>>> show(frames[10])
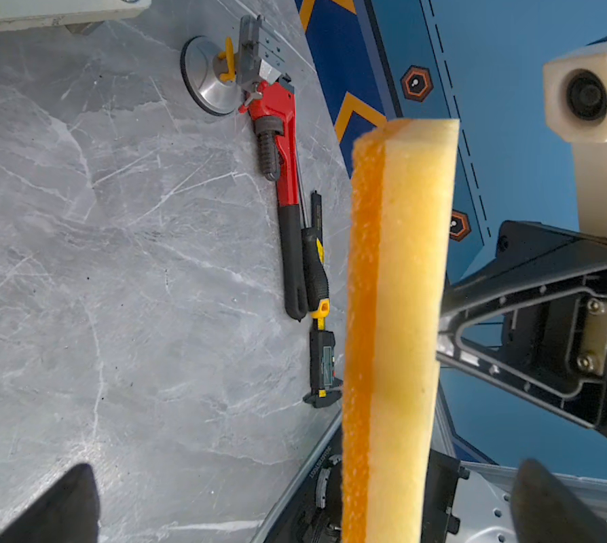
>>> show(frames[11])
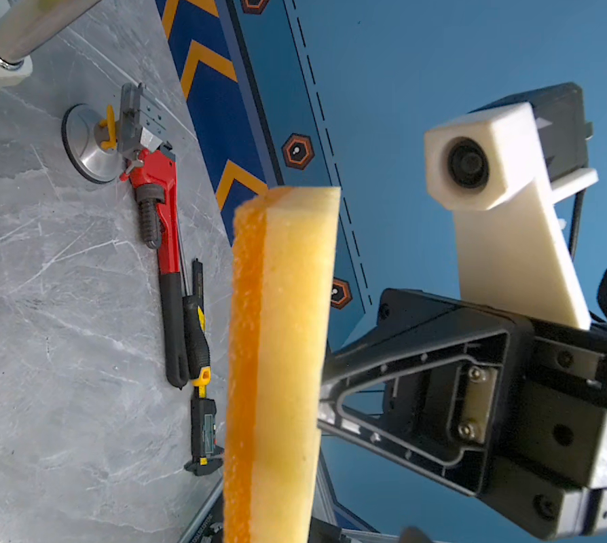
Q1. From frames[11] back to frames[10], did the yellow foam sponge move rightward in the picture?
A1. yes

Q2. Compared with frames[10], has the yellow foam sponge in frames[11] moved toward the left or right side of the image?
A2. left

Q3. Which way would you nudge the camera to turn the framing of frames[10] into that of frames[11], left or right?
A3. right

